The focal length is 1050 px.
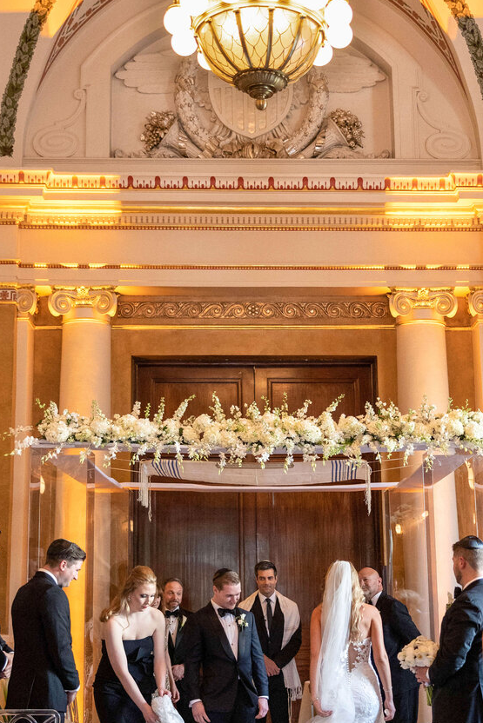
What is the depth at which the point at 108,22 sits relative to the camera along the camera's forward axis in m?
11.2

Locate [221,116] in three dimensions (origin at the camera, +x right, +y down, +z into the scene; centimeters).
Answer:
(-21, -254, 1098)

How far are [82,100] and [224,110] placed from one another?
1.50m

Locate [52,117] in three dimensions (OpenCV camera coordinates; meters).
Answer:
(-1.96, -2.53, 11.01)

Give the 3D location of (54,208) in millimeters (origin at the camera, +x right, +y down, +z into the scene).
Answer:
(-1892, -1550, 10689)

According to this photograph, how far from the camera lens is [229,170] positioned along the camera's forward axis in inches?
425

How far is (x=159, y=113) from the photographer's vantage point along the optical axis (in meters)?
11.1

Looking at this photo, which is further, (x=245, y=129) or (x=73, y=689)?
(x=245, y=129)

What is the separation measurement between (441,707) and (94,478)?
3.26 meters

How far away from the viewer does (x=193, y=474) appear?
25.9ft

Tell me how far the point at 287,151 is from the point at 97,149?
6.42 ft

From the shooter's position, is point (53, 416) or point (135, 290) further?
point (135, 290)

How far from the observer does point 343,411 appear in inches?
430

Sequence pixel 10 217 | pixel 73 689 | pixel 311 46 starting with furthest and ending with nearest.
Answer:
1. pixel 10 217
2. pixel 311 46
3. pixel 73 689

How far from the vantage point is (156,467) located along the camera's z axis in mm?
7896

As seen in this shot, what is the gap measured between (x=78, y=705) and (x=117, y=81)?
652cm

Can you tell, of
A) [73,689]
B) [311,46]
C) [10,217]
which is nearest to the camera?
[73,689]

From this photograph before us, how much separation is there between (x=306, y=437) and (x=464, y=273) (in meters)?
3.86

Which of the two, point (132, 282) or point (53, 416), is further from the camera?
point (132, 282)

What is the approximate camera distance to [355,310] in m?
11.0

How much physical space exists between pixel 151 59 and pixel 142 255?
222 centimetres

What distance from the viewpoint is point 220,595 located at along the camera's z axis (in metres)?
7.15

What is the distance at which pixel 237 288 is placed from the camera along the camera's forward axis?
35.2 ft
